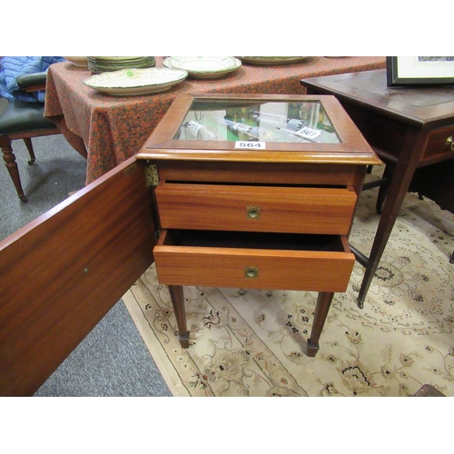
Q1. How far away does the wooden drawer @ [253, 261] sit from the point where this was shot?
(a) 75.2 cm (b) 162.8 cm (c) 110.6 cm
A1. (a)

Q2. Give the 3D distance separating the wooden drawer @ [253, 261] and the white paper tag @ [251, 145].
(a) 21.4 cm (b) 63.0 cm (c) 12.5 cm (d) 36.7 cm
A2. (a)

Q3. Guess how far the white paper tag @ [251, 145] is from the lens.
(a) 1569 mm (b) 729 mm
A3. (b)

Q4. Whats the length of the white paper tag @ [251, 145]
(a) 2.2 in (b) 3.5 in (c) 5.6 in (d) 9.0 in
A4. (a)

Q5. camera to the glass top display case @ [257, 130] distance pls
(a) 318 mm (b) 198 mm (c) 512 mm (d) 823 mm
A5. (d)

